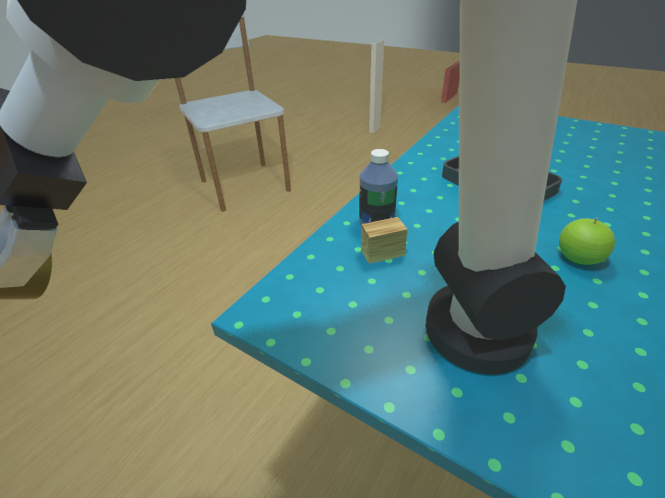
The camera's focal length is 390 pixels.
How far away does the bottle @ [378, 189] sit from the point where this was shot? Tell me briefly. Looks like 68.2 cm.
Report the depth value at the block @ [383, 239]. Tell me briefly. Maybe 64.4 cm.
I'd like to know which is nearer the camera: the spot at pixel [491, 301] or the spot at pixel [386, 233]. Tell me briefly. The closer one is the spot at pixel [491, 301].
